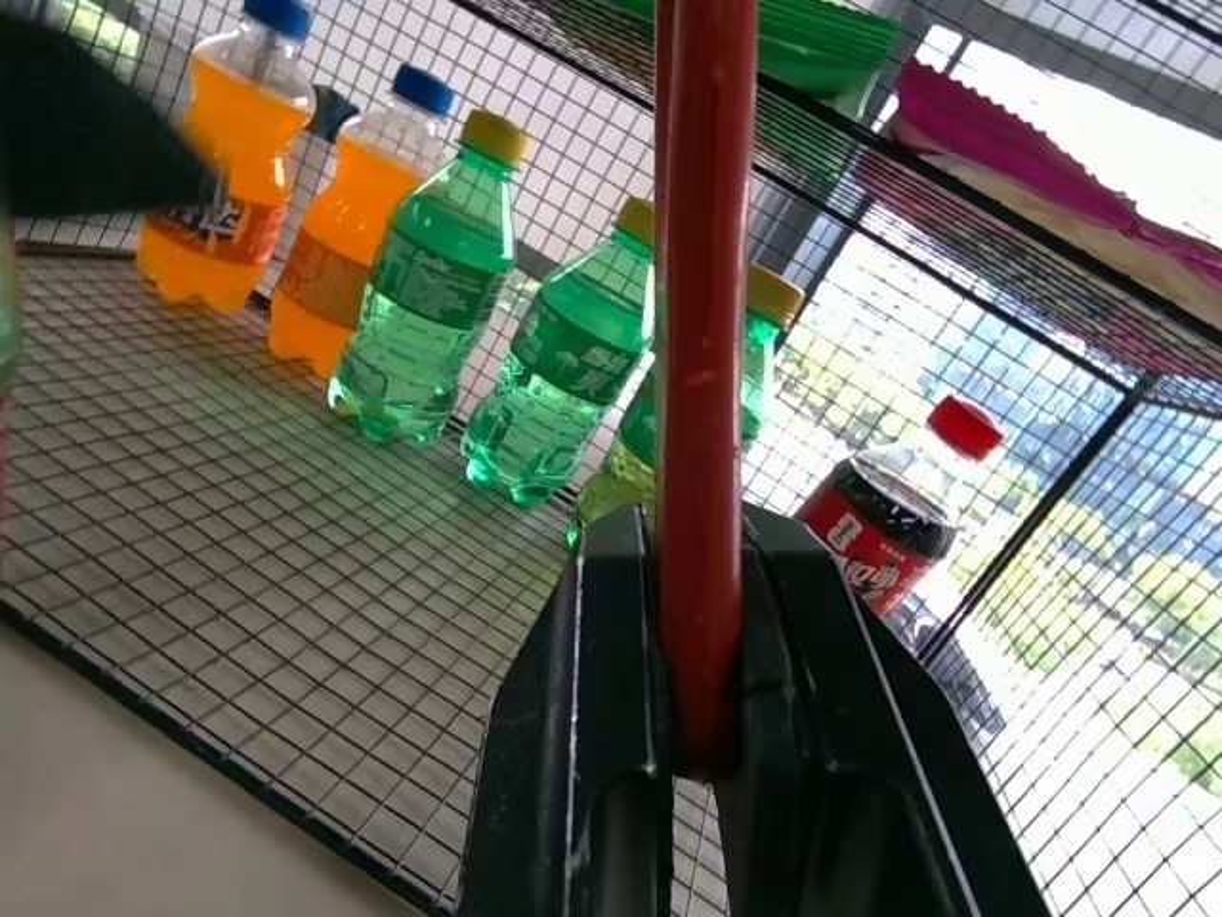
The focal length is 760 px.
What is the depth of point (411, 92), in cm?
35.3
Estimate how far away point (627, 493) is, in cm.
33.4
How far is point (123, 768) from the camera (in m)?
0.168
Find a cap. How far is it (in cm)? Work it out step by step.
Location: (961, 421)
Opposite edges: (939, 402), (989, 452)
Size in the image = sqrt((989 - 939)^2 + (452 - 402)^2) = 71 px
Actual size: about 2.9 cm
Depth = focal length * actual size / size in the image = 760 * 2.9 / 71 = 31.0 cm
